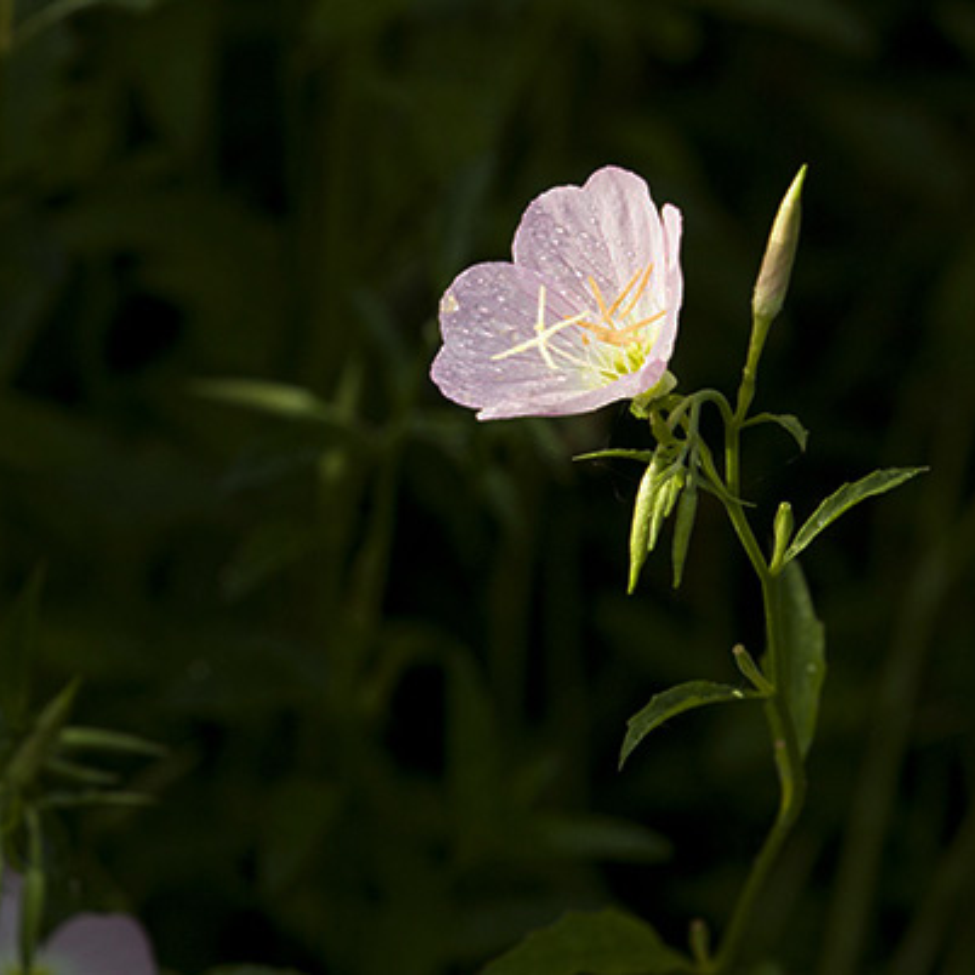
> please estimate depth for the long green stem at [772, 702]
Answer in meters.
It's about 0.554 m away.
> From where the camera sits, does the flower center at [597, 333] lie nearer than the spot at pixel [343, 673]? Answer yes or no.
Yes
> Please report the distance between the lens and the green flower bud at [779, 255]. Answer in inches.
Close to 20.4 in.
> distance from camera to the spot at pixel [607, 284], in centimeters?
Maybe 55.6 cm.
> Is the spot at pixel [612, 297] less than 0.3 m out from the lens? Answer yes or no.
No
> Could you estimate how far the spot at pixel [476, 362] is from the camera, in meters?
0.552 m, roughly.
